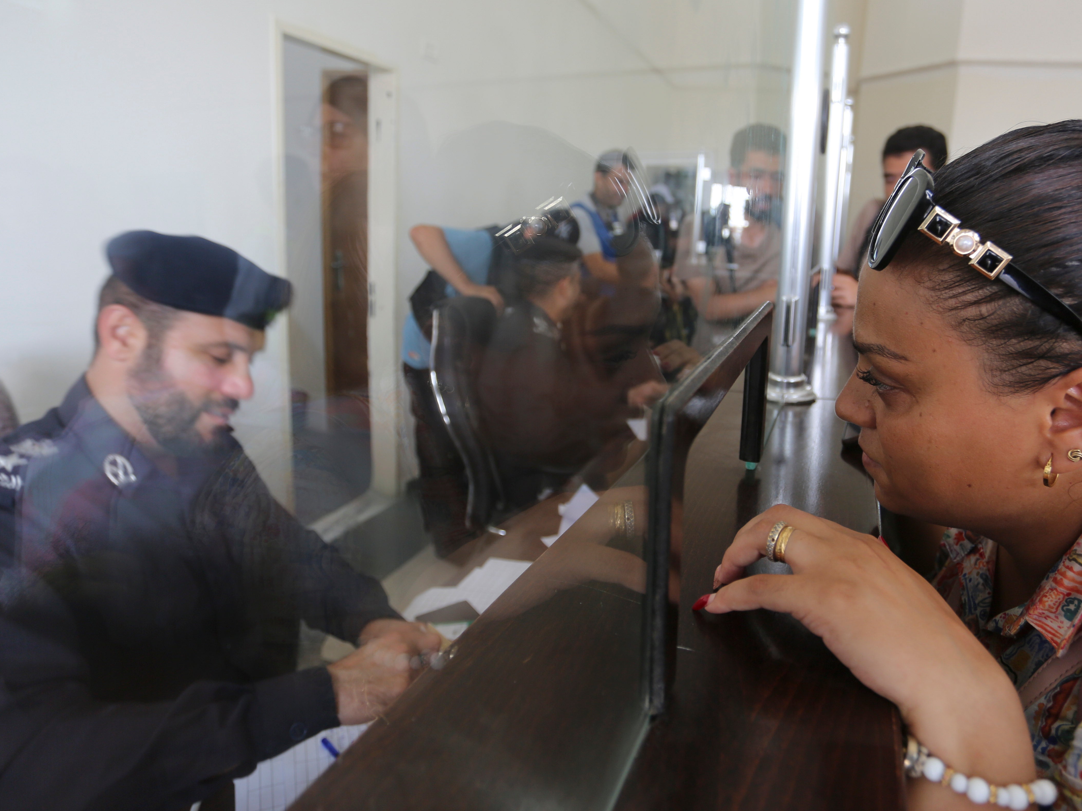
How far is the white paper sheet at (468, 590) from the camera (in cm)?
65.7
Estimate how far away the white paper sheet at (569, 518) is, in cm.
72.1
